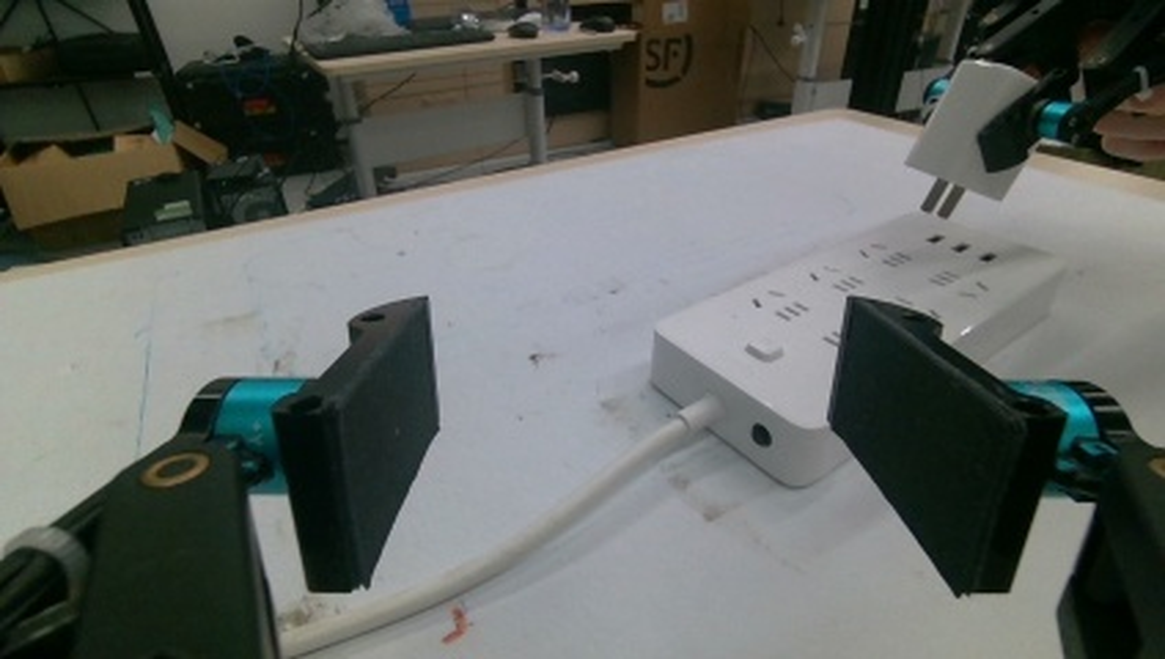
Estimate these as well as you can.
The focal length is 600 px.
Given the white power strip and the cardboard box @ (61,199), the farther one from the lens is the cardboard box.
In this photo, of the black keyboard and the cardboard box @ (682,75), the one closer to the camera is the black keyboard.
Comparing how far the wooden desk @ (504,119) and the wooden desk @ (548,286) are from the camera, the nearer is the wooden desk @ (548,286).
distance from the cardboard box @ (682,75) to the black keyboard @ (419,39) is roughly 144.7 cm
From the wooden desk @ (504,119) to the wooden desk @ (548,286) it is 176.0 cm.
